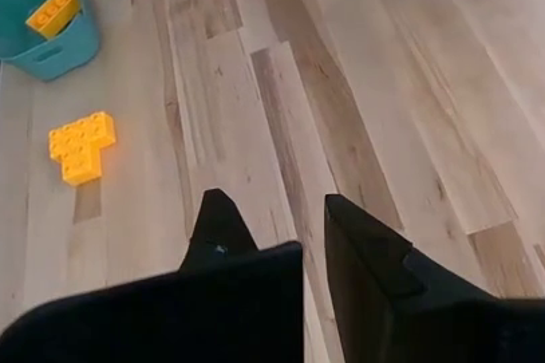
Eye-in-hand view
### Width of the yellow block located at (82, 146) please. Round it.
6 cm.

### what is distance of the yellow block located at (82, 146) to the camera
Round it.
44 cm.

